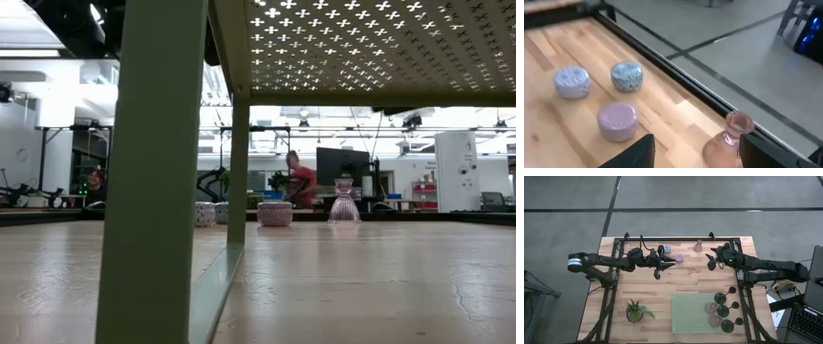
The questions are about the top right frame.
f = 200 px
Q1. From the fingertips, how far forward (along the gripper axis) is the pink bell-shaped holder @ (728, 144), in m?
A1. 0.157 m.

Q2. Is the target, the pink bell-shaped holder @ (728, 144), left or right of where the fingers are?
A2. Right.

